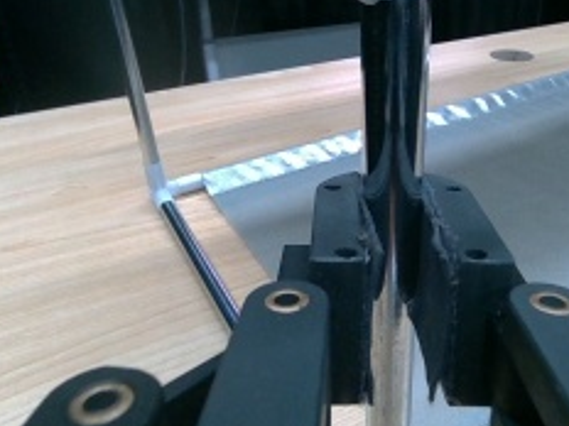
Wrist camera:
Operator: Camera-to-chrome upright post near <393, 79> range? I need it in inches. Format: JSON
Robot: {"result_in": 3.4}
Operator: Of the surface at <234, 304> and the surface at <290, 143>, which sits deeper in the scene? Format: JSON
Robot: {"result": "surface at <290, 143>"}
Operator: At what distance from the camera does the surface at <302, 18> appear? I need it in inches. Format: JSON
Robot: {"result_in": 73.8}
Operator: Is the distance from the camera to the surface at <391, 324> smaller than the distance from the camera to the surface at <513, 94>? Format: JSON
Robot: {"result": true}
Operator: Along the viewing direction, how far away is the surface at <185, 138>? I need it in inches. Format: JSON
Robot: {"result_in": 17.6}
